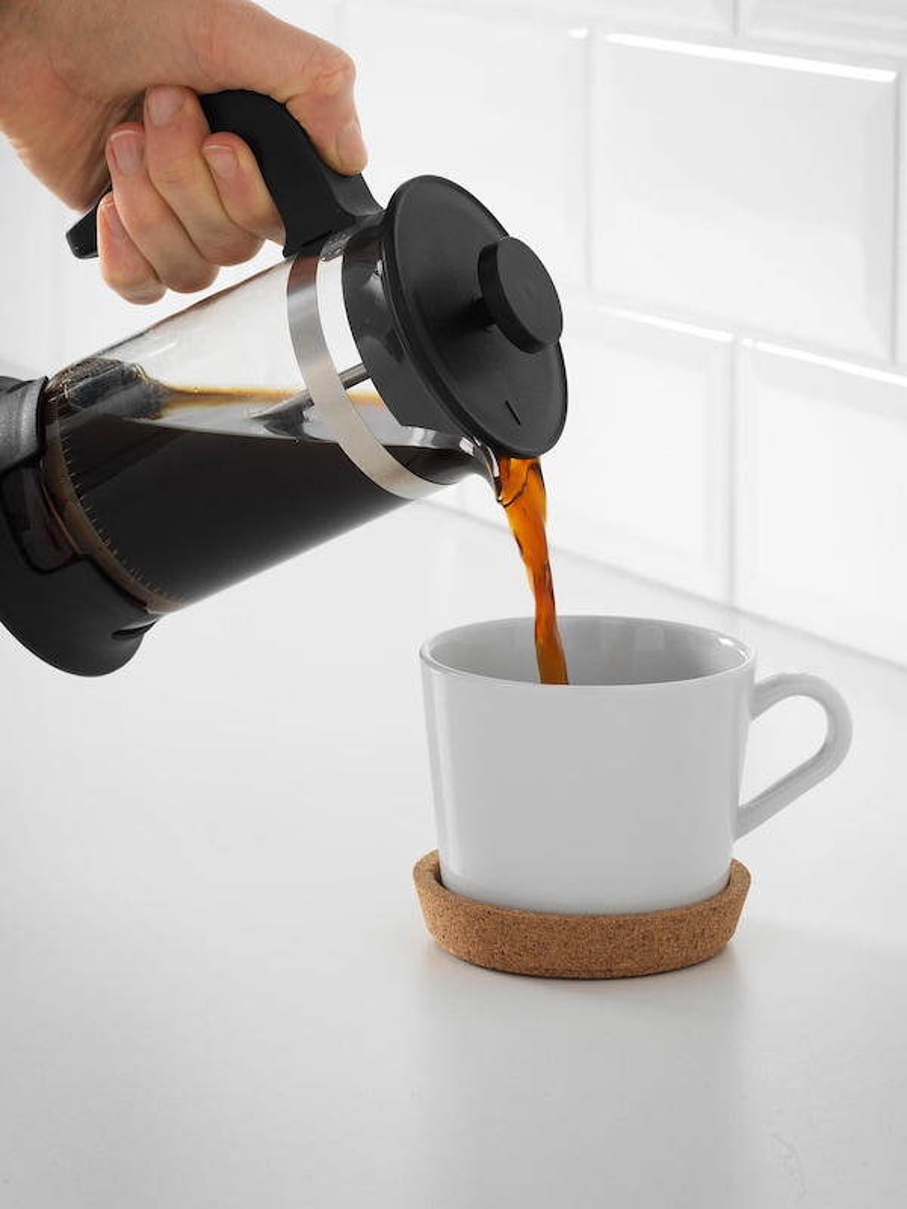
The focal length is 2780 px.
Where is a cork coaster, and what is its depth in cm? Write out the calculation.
Pixel: (579, 931)
Opposite edges: (428, 928), (730, 934)
Apparent size = √((730 - 428)² + (934 - 928)²) = 302 px
Real size ≈ 8.2 cm
Distance = focal length × real size / apparent size = 2780 × 8.2 / 302 = 75.5 cm
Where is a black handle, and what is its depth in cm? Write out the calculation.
Pixel: (281, 174)
Opposite edges: (67, 231), (360, 177)
Apparent size = √((360 - 67)² + (231 - 177)²) = 298 px
Real size ≈ 8.3 cm
Distance = focal length × real size / apparent size = 2780 × 8.3 / 298 = 77.4 cm
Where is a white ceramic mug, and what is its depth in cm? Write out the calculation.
Pixel: (602, 762)
Opposite edges: (433, 777), (850, 738)
Apparent size = √((850 - 433)² + (777 - 738)²) = 419 px
Real size ≈ 11.3 cm
Distance = focal length × real size / apparent size = 2780 × 11.3 / 419 = 75.0 cm
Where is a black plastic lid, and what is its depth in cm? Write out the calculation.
Pixel: (473, 316)
Opposite edges: (410, 180), (537, 455)
Apparent size = √((537 - 410)² + (455 - 180)²) = 303 px
Real size ≈ 7.6 cm
Distance = focal length × real size / apparent size = 2780 × 7.6 / 303 = 69.7 cm
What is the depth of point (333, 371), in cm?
72.2
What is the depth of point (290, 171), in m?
0.778
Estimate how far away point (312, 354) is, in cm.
72.9
